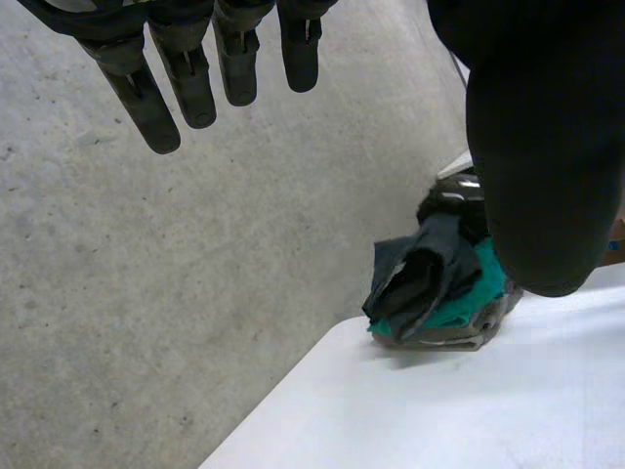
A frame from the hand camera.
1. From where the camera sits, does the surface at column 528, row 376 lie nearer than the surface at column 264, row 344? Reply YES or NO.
YES
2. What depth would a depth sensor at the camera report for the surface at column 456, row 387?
Roughly 49.6 cm from the viewpoint.
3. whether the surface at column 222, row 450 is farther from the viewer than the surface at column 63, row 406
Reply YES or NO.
YES
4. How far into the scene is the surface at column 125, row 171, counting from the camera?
Maybe 68.4 cm.
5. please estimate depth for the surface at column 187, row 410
Close to 64.4 cm.
